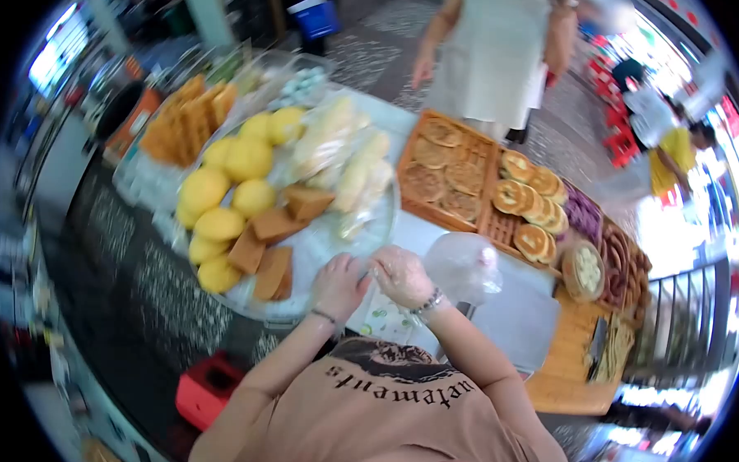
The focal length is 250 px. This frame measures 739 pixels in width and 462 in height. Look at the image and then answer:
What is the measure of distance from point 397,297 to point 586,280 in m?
0.76

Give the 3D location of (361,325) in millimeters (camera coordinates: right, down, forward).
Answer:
(-24, 263, 671)

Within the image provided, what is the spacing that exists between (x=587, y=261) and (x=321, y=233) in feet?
2.92

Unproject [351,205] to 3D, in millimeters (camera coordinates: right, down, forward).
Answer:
(-35, -51, 498)

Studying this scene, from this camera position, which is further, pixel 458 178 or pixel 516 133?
pixel 516 133

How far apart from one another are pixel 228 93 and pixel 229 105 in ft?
0.14

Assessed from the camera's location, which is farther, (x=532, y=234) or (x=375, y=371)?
(x=532, y=234)

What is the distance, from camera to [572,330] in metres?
0.65

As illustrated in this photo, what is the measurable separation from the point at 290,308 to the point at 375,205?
280 mm

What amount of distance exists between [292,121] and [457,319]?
1.825ft

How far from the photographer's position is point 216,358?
1222 millimetres

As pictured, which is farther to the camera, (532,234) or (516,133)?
(516,133)

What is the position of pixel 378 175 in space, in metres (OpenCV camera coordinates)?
(0.019, -0.114, 0.512)

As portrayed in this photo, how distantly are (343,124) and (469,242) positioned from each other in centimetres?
33.7

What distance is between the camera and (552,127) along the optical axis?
77.07 inches

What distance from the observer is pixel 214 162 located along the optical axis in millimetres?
501

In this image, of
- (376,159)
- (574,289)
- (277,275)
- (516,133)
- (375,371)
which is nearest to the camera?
(375,371)

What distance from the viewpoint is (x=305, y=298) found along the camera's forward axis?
1.652 feet

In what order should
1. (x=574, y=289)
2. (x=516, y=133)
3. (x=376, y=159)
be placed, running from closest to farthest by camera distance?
(x=376, y=159)
(x=574, y=289)
(x=516, y=133)

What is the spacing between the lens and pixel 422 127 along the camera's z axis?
0.82m

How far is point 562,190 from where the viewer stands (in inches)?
28.82

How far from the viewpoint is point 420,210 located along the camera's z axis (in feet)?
2.39

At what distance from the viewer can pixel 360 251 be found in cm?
53.2
